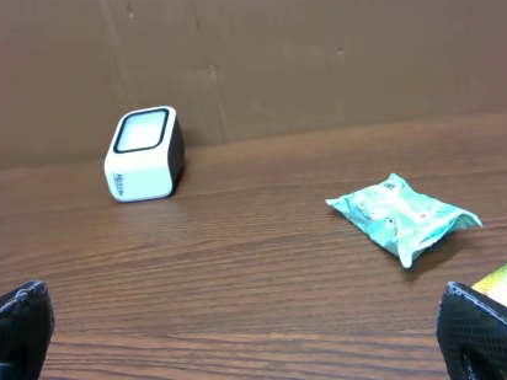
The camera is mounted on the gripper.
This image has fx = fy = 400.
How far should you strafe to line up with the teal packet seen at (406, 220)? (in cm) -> 14.1 cm to the right
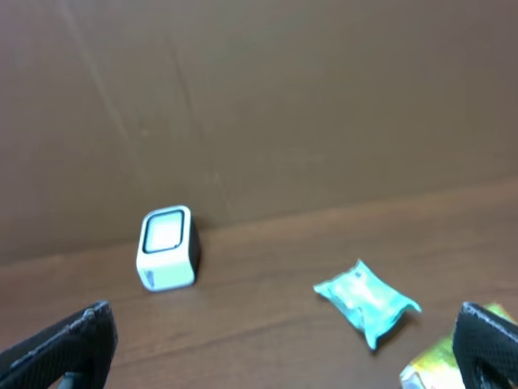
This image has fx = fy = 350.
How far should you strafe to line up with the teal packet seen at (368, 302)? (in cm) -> 10.8 cm to the right
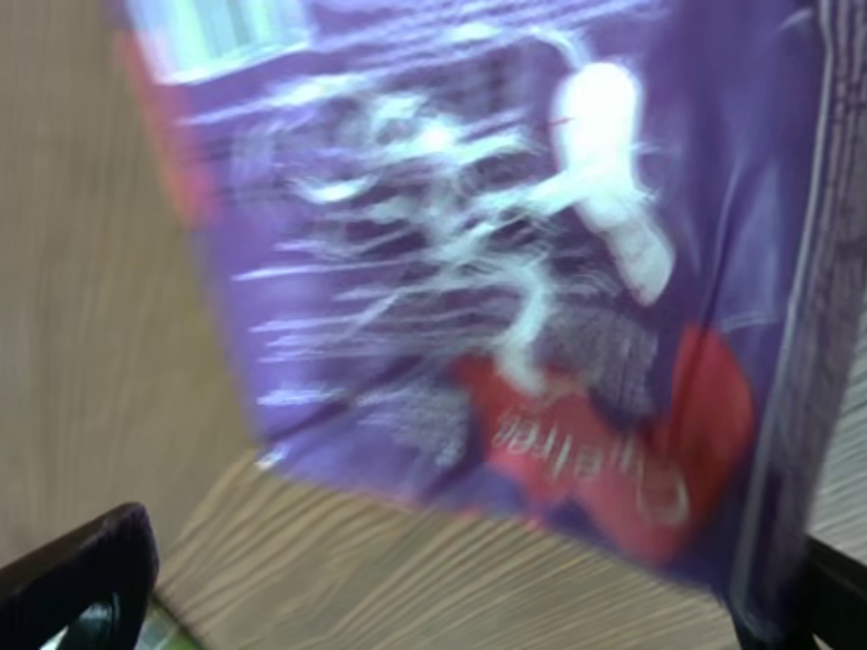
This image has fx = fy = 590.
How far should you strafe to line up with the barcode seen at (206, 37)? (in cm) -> 6.6 cm to the left
